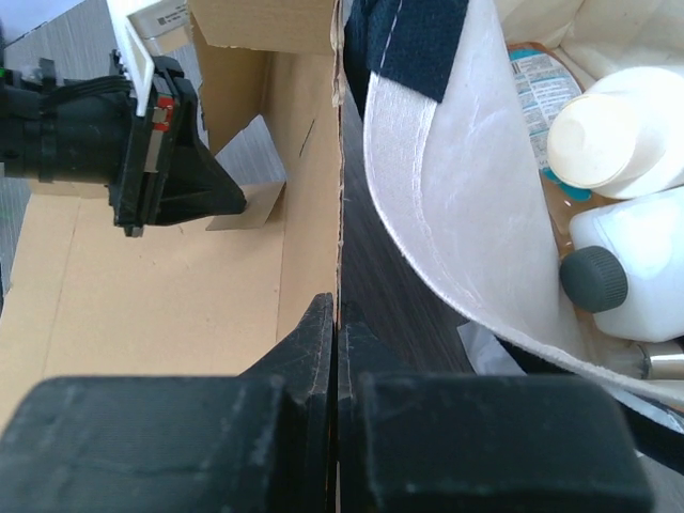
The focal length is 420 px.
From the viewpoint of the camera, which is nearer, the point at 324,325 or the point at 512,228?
the point at 324,325

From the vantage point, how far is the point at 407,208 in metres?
0.133

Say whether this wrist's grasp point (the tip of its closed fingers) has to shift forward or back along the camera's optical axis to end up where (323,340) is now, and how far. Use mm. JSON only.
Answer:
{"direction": "back", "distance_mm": 48}

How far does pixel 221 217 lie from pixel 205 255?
0.036 meters

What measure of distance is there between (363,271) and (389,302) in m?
0.034

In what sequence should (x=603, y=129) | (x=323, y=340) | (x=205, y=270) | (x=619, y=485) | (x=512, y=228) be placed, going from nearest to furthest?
(x=619, y=485), (x=323, y=340), (x=512, y=228), (x=603, y=129), (x=205, y=270)

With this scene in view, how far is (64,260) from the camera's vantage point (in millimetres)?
363

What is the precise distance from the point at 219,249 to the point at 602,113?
286 mm

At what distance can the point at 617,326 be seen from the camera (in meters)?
0.222

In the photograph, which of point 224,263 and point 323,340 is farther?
point 224,263

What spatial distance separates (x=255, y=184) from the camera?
370 mm

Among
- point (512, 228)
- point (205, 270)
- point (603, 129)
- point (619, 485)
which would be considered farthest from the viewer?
point (205, 270)

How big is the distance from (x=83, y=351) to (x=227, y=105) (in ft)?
0.758

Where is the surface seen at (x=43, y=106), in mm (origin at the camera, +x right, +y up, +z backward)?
(-153, 76, -211)

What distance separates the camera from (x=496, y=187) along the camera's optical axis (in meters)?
0.173

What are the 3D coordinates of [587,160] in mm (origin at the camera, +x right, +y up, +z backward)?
(127, 50, -216)

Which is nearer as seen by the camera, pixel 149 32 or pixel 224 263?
pixel 149 32

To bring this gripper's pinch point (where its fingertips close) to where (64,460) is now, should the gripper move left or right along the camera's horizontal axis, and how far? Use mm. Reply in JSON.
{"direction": "left", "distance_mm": 18}

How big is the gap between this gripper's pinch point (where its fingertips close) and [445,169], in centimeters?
6.3

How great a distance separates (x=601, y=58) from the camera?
0.312m

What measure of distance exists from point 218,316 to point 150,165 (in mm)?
143

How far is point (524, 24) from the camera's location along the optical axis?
28.8 cm

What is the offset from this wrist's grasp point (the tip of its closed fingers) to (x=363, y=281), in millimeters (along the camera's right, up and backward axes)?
(19, -3, -194)

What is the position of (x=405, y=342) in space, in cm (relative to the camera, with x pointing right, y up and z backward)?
(4.8, -6.6, -32.2)

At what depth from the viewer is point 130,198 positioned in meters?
0.250

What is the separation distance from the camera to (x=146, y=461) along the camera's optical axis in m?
0.030

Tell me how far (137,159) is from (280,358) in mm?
192
